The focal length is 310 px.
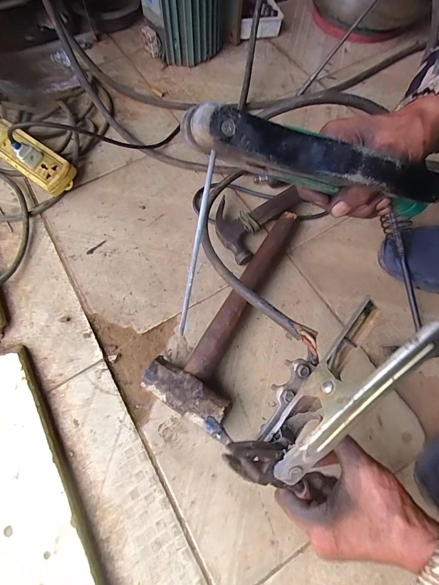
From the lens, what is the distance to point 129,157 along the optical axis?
554 millimetres

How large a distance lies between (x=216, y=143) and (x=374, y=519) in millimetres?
312

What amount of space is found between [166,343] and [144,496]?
0.175 metres

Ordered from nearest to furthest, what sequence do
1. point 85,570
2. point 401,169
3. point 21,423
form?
point 401,169, point 85,570, point 21,423

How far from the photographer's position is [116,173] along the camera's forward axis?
543mm

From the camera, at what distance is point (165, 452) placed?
14.89 inches

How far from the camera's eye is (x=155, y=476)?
370 mm

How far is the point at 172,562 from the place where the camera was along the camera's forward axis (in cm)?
34.2

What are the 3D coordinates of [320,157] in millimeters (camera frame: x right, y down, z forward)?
(71, -96, 218)

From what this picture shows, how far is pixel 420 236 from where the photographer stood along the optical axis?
44.7 cm

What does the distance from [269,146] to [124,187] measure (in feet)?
1.267

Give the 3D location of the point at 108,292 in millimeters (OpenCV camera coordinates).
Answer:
(-164, -1, 451)

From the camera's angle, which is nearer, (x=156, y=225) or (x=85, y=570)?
(x=85, y=570)

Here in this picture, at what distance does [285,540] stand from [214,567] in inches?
3.15

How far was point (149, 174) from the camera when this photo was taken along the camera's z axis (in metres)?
0.535

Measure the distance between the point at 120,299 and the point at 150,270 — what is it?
2.45 inches

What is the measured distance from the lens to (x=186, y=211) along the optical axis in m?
0.507

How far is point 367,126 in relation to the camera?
0.260 m

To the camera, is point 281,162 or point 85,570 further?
point 85,570

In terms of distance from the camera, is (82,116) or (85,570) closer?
(85,570)

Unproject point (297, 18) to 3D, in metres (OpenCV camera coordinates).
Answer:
(0.183, -0.647, 0.708)

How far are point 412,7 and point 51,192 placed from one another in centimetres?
79.8

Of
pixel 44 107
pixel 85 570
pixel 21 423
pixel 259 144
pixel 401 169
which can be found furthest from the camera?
pixel 44 107
